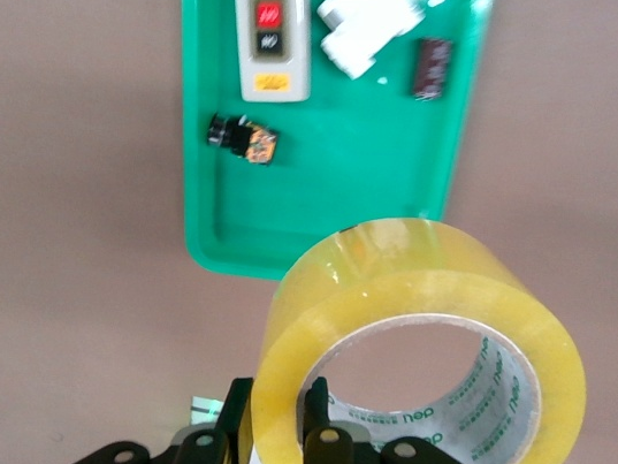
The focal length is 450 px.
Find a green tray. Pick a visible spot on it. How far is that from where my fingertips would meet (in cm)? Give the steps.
Where the fingertips would meet: at (279, 402), depth ≈ 16.4 cm
Green tray: at (366, 153), depth ≈ 45.7 cm
Forward = object depth − fingertip depth = 45.7 − 16.4 = 29.3 cm
Right of the fingertips ≈ 7.1 cm
Down from the fingertips ≈ -14.4 cm
Straight-line distance = √(forward² + right² + down²) = √(29.3² + 7.1² + (-14.4)²) = 33.4 cm
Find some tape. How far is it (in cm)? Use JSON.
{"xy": [384, 274], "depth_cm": 13.1}
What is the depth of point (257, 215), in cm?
49.6
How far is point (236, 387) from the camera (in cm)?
15.2
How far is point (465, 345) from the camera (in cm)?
54.8
